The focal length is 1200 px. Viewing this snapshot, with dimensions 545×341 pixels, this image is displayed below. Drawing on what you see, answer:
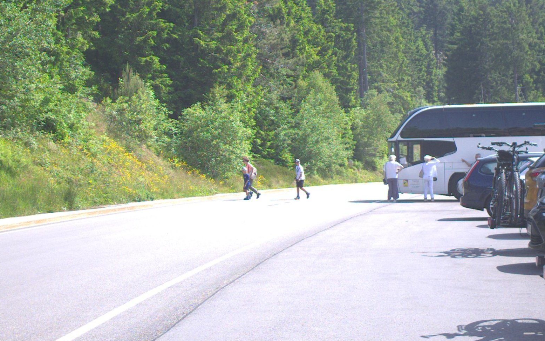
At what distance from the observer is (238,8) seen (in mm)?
70807

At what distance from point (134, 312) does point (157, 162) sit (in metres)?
43.2

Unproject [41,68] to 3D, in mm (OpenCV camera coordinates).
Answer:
(-7769, -3407, 40335)

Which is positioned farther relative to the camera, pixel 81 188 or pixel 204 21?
pixel 204 21

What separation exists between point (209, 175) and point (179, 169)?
5.18m

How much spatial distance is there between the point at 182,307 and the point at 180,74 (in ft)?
191

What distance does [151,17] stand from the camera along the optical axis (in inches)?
2637

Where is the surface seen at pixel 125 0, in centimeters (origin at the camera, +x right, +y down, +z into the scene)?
(-818, -942, 6688)

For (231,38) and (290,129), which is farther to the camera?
(290,129)

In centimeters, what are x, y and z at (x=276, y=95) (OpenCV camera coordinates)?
(26, -481, 7789)

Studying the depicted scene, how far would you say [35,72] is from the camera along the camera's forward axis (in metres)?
40.7

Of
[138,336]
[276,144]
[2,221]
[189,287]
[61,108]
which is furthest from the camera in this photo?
[276,144]

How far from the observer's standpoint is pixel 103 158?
48.2 metres

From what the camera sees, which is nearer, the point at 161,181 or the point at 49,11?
the point at 49,11

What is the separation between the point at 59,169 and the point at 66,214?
35.3 feet

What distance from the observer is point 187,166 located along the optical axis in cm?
6021

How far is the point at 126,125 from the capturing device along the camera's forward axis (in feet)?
186

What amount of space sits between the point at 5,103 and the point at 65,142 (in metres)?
2.77

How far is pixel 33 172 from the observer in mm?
39093

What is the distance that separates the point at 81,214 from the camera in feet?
109

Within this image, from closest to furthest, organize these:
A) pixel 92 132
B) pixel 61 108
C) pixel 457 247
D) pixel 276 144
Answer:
pixel 457 247 → pixel 61 108 → pixel 92 132 → pixel 276 144

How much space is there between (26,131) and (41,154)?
5.00 feet

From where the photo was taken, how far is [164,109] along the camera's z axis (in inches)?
2362
